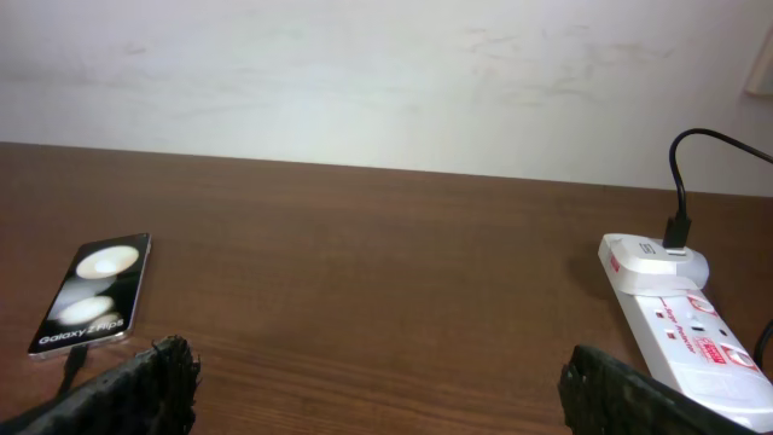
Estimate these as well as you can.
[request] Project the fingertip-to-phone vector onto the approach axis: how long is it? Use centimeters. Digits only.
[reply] 19.7
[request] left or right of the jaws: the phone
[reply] left
